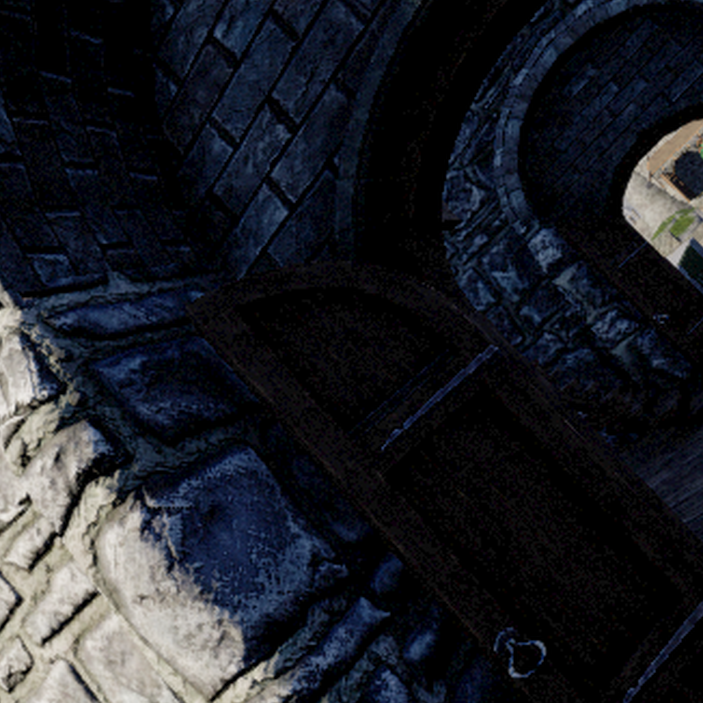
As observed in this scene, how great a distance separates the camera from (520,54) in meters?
9.02

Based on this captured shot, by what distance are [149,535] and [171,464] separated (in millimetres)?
240

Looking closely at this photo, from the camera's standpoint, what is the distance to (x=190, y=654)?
187 cm

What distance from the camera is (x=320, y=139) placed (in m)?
2.83

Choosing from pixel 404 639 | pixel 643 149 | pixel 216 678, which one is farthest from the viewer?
pixel 643 149

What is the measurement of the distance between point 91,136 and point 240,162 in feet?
1.99

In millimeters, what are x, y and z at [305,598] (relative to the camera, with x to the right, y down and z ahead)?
(-144, 753, 2020)

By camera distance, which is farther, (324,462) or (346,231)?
(346,231)

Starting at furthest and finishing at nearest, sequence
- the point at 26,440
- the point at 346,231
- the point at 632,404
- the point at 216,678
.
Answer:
the point at 632,404 > the point at 346,231 > the point at 26,440 > the point at 216,678

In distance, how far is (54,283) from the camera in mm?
2308

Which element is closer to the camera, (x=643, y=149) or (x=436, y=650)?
(x=436, y=650)

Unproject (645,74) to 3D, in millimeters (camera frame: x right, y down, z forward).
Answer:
(3473, -3242, 8837)

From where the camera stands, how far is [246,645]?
1.83 meters

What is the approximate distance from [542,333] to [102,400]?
8.11 m

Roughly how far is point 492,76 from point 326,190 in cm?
716

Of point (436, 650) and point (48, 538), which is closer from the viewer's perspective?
point (436, 650)

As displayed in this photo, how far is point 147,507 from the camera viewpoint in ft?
6.32

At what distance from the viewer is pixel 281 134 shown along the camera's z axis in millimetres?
2906

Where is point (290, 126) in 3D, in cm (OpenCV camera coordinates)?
(-26, -89, 288)

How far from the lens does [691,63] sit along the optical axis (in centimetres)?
863

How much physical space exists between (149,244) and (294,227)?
1.97 ft

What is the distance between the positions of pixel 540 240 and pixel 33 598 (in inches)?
310

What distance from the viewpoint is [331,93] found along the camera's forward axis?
9.13 ft
